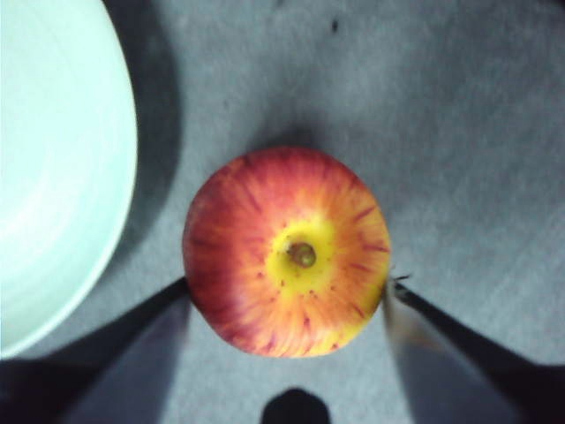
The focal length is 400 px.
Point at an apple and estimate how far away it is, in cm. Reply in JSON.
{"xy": [287, 242], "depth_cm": 11.2}
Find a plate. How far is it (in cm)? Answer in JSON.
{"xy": [69, 139], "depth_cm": 16.6}
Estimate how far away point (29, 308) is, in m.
0.167
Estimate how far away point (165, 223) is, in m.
0.178
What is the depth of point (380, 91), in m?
0.172
